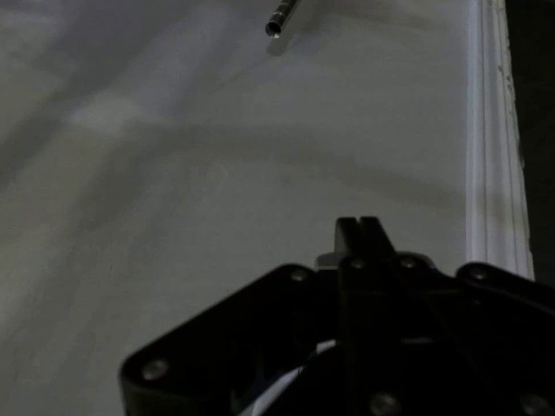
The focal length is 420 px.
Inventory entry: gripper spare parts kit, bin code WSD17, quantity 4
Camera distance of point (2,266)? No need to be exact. 35 centimeters
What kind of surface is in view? It is a flat, pale grey surface with soft shadows across it.
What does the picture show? A black robotic gripper is over a pale grey surface, with a thin, shiny, dark cylindrical object partly visible at the top edge.
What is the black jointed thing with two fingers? Gripper
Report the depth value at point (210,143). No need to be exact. 44 centimeters
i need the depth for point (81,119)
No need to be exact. 44 centimeters
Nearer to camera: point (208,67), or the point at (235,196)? the point at (235,196)
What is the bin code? WSD17
